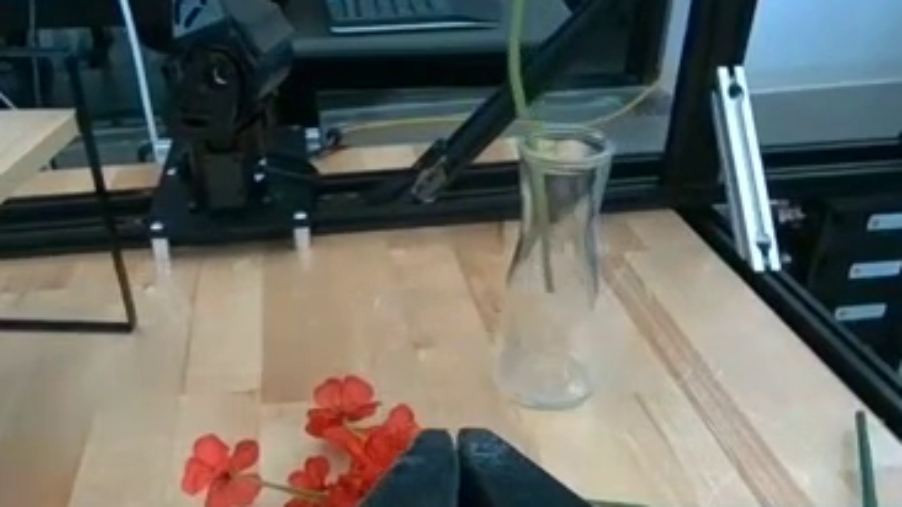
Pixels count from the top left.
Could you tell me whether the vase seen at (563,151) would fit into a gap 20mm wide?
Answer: Nope.
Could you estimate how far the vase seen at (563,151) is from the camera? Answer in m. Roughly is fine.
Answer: Maybe 0.38m.
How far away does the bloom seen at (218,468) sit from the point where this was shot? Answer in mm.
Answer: The depth is 357mm.
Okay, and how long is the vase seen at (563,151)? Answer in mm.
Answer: around 153mm
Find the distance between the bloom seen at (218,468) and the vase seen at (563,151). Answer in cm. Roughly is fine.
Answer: Close to 22cm.
